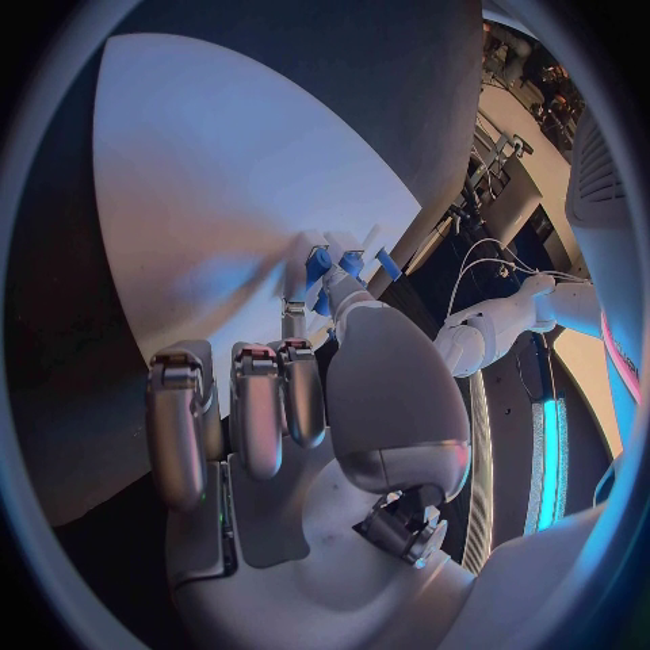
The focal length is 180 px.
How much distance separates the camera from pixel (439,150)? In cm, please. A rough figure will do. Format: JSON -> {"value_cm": 17}
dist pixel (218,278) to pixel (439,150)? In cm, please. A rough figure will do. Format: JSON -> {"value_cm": 29}
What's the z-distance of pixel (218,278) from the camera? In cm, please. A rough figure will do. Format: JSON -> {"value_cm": 10}
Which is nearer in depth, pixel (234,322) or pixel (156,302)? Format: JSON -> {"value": "pixel (156,302)"}
